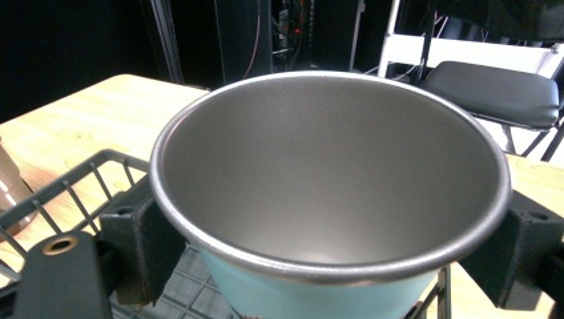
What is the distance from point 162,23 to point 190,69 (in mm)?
258

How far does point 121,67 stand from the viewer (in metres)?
1.31

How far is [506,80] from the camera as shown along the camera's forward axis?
0.96m

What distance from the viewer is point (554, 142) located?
82.5 cm

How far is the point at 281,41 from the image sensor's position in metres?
1.95

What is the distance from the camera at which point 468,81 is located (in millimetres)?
962

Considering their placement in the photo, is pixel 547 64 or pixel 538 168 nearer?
pixel 538 168

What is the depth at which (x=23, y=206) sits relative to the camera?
168mm

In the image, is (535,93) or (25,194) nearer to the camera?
(25,194)

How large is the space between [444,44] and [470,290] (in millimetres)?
1606

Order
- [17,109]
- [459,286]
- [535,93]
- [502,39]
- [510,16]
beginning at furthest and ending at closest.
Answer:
[502,39] → [17,109] → [535,93] → [510,16] → [459,286]

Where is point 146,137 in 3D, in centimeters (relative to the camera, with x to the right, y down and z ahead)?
(-19.2, -3.1, 41.1)

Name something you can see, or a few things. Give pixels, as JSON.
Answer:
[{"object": "cup", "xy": [330, 180]}]

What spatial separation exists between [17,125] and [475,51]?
1793mm

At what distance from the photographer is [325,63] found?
1.94 metres

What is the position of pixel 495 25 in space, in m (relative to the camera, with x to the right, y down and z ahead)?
(0.549, -0.342, 0.736)

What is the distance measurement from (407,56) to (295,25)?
76.8 cm

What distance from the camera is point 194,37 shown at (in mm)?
1410
